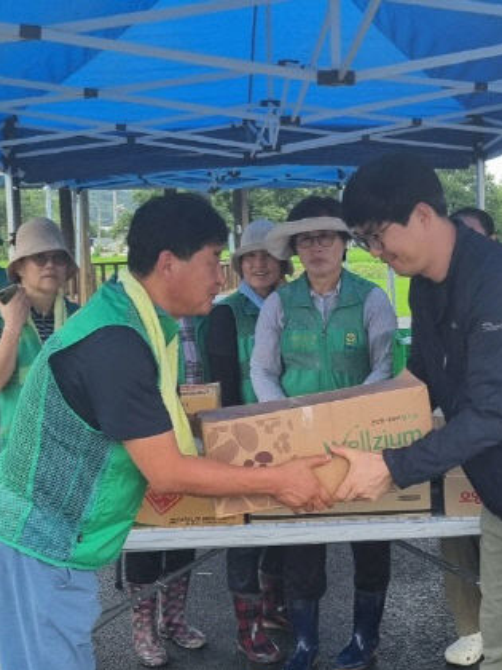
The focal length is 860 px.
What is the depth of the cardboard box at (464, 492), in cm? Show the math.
Edge pixels: (460, 468), (460, 516)
Physical size ~ 15.6 cm
Size in the image = 516 - 468 = 48 px
Distance from the camera = focal length * physical size / size in the image = 860 * 15.6 / 48 = 279.5 cm
